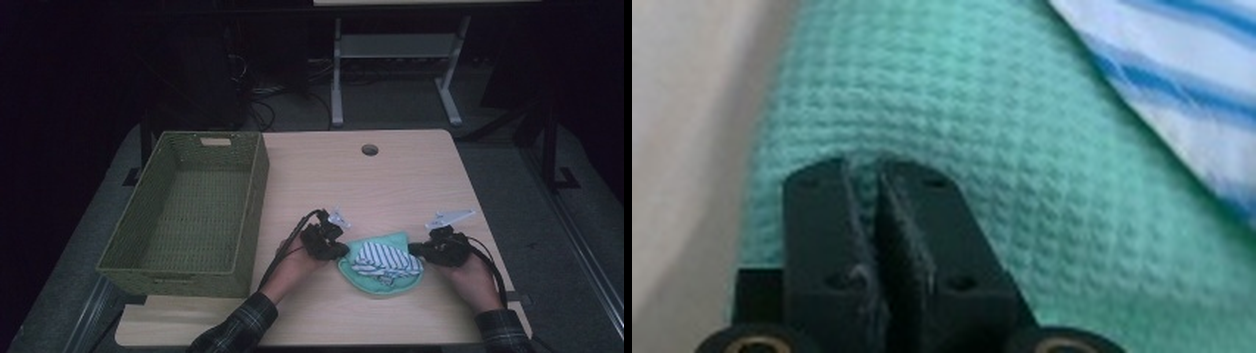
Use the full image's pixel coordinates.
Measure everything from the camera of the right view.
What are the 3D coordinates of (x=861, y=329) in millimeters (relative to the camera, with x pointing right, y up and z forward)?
(-8, -15, 76)

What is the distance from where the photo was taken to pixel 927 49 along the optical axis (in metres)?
0.103

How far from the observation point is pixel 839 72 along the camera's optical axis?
0.101 meters

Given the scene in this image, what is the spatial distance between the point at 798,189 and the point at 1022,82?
32mm

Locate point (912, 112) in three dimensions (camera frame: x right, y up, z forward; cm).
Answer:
(-0.4, 0.8, 10.1)

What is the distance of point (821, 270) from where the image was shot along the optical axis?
0.257 feet

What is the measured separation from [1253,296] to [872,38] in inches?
2.25

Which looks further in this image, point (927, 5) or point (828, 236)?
point (927, 5)

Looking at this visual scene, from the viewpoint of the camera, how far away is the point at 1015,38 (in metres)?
0.109

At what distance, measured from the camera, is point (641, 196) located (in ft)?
0.364

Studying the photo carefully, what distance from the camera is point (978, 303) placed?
0.075m

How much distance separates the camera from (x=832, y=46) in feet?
0.335

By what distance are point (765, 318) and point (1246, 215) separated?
2.50 inches

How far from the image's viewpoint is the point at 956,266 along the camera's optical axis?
0.261 feet

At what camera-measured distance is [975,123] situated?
0.336 ft

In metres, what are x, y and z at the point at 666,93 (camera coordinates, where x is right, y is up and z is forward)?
(-0.042, 0.013, 0.117)

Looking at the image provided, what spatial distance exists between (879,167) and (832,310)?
0.028 meters

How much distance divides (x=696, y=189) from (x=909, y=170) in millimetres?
35

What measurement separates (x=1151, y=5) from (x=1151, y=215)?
0.116 feet

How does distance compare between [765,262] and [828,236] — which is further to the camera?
[765,262]
